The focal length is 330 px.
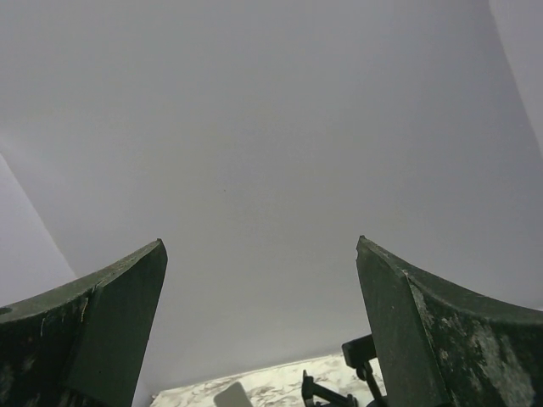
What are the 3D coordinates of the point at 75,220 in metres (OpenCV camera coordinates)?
(-0.574, 0.042, 0.954)

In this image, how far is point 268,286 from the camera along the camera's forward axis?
85.3 centimetres

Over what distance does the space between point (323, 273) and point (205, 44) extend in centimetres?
58.5

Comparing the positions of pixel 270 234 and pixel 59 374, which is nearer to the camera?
pixel 59 374

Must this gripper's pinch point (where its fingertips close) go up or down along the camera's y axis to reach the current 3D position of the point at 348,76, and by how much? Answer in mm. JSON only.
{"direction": "up", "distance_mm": 278}

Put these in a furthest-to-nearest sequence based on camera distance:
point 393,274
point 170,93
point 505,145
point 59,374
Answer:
point 170,93 > point 505,145 > point 393,274 > point 59,374

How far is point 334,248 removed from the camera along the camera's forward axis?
77.9 cm

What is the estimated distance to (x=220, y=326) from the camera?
930 millimetres

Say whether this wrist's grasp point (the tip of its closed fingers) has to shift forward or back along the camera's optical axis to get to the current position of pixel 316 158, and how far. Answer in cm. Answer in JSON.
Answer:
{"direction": "forward", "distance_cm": 58.1}

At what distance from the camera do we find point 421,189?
693mm

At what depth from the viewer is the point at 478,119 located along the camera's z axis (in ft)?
2.071

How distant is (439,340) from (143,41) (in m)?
0.857

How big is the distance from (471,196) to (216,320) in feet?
2.310

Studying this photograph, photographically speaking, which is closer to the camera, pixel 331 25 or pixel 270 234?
pixel 331 25

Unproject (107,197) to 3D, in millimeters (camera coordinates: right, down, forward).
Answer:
(-453, -22, 902)

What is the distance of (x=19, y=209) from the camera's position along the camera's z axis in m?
0.933

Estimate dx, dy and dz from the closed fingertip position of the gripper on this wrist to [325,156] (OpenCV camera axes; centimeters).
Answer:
(11.8, -12.6, 57.5)

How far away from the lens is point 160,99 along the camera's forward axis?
78.2cm

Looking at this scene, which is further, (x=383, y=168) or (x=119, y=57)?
(x=119, y=57)

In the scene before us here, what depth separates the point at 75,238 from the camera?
0.973 metres

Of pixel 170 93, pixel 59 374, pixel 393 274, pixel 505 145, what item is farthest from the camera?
pixel 170 93

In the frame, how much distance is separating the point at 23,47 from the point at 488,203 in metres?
1.154

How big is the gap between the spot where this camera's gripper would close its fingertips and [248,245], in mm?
692

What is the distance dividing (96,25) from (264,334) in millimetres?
874

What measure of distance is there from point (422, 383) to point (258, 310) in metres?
0.836

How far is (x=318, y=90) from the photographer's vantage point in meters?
0.688

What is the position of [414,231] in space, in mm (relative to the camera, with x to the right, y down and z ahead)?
(306, 58, 721)
